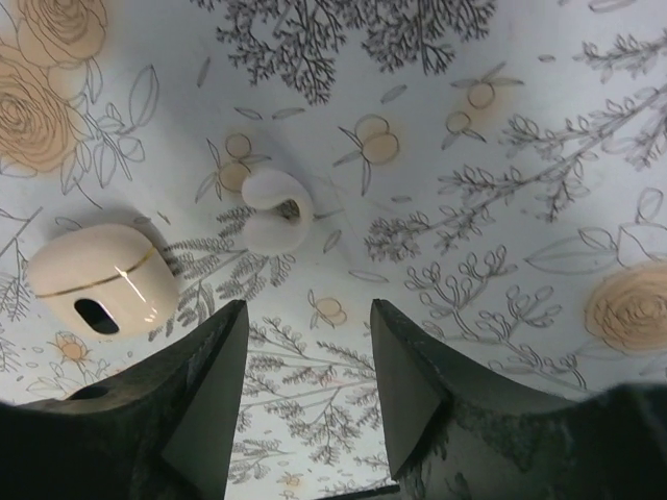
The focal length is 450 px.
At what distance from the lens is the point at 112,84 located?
5.30 inches

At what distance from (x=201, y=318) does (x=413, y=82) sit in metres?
0.123

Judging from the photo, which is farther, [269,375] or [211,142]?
[269,375]

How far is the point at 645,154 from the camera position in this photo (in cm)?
12.5

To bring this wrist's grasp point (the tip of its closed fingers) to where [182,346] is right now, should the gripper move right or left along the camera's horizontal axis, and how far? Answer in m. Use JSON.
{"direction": "left", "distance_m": 0.026}

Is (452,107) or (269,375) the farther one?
(269,375)

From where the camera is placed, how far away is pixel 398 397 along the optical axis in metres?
0.103

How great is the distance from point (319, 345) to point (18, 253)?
0.432 ft

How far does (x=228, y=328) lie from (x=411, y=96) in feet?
0.261

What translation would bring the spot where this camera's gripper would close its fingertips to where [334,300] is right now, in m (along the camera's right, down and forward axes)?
(0.008, -0.001, 0.021)

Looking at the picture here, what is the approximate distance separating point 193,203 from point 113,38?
55 millimetres

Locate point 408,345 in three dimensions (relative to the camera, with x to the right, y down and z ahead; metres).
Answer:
(0.017, 0.021, 0.102)

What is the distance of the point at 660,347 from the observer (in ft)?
0.524

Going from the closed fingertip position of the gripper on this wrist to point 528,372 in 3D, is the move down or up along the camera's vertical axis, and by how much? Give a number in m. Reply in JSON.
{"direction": "down", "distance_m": 0.027}

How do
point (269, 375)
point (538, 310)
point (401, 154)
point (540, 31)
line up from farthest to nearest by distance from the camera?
point (269, 375) → point (538, 310) → point (401, 154) → point (540, 31)

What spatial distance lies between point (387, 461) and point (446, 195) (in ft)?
0.485

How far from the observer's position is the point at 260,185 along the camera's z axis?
0.481ft

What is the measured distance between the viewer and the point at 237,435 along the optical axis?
0.230m

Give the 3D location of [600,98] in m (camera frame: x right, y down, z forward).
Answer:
(0.068, -0.039, 0.119)

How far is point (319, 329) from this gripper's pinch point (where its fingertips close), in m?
0.033

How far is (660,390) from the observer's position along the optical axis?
35mm

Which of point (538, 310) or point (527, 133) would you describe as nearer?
point (527, 133)

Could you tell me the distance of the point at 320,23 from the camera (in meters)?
0.118

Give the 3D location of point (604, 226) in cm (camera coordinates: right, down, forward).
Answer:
(8.1, -0.7, 13.8)

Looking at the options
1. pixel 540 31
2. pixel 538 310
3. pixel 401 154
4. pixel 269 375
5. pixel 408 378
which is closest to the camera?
pixel 408 378

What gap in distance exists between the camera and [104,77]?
133 mm

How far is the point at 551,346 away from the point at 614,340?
0.78 inches
